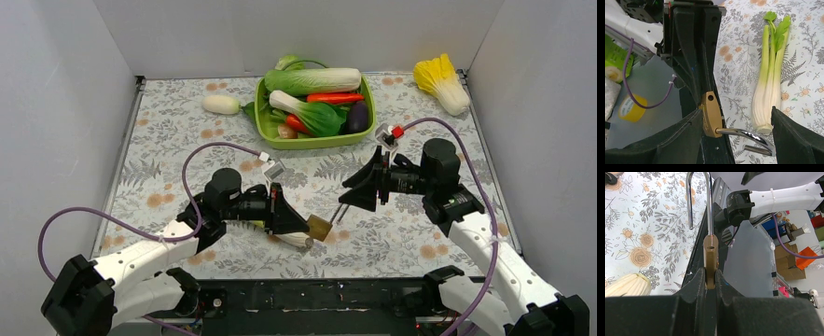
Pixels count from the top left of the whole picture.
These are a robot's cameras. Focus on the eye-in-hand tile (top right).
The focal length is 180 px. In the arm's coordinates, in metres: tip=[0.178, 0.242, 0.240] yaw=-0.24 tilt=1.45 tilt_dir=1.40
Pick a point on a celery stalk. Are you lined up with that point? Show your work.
Celery stalk: pixel (772, 69)
Going straight down, the gripper lands at: (798, 159)
Offset right in the picture ~ -0.018 m
Offset up in the picture ~ 0.187 m
Picture right, in the arm's axes = (cos(yaw), sin(yaw)) = (cos(-0.24), sin(-0.24)) = (0.971, -0.238)
Picture up, in the arm's axes = (-sin(yaw), cos(yaw)) = (0.238, 0.971)
Move = offset right * picture right + offset up * picture up = -0.018 * (0.971, -0.238) + 0.187 * (0.238, 0.971) = (0.027, 0.186) m
New position = tip + move = (0.178, 0.242) + (0.027, 0.186) = (0.205, 0.428) m
Length of the move = sqrt(0.027**2 + 0.186**2) = 0.188 m
Lined up (within 0.02 m)? 0.188 >= 0.02, so no
